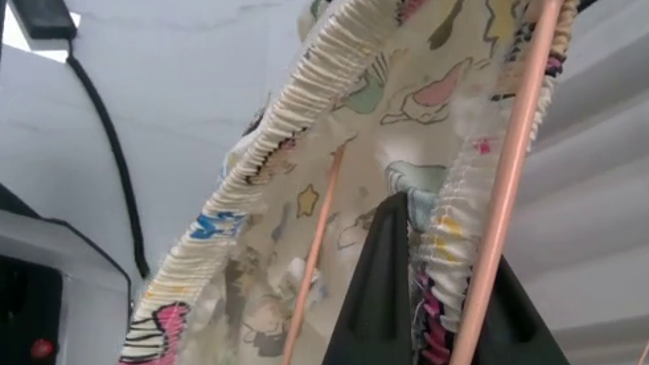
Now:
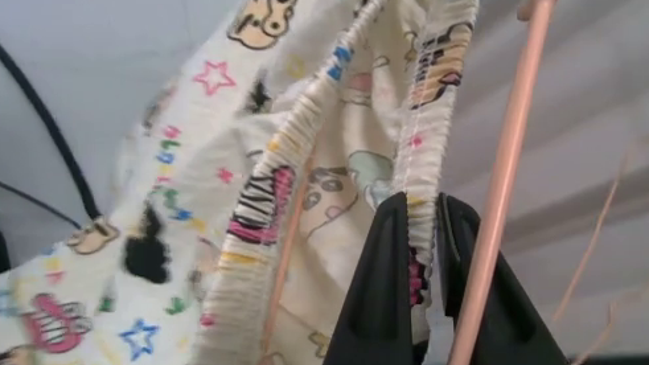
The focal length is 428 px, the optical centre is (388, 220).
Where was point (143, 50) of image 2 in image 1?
[217, 119]
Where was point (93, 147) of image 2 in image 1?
[155, 200]
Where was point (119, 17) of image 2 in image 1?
[204, 88]
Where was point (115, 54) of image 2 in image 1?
[193, 119]
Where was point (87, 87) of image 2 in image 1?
[163, 145]
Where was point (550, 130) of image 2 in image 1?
[589, 250]
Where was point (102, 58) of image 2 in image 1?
[181, 121]
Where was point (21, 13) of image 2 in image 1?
[124, 77]
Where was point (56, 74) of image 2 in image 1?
[139, 131]
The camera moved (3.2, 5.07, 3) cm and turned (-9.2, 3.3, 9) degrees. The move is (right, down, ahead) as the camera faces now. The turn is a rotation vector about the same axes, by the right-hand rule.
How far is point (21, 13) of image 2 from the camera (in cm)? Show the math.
Match in image 1: (124, 77)
Lens distortion: too large to triangulate
Depth ~ 99.5 cm
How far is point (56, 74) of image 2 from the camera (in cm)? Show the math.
Match in image 1: (139, 131)
Lens distortion: too large to triangulate
Depth ~ 100.1 cm
